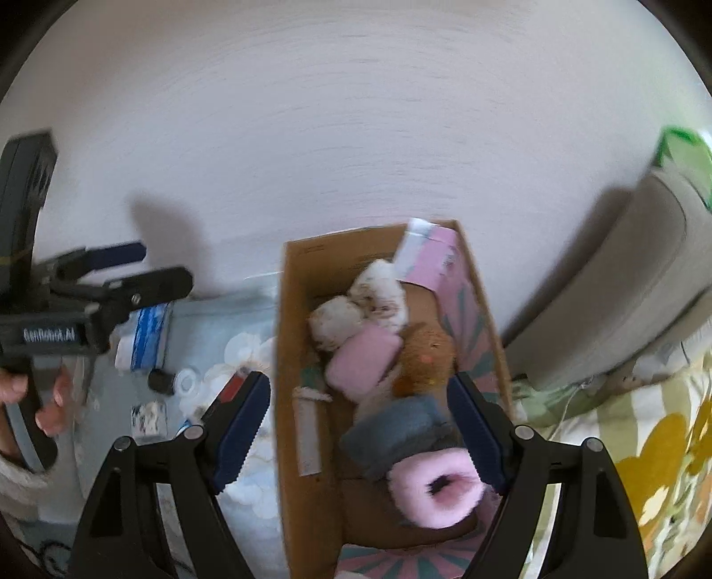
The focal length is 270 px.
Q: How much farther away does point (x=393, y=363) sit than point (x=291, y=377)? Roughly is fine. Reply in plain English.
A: Subtracting the depth of point (x=291, y=377) from that of point (x=393, y=363) gives 2 in.
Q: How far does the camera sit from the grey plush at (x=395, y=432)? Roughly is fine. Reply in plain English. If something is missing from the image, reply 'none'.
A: In camera coordinates, the grey plush at (x=395, y=432) has a depth of 7 in.
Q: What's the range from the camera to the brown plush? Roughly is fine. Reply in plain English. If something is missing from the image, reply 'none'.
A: The camera is separated from the brown plush by 9 in.
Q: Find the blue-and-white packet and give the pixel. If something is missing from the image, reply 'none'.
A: (x=148, y=329)
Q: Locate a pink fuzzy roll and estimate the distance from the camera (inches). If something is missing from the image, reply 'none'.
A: (x=436, y=485), 6 in
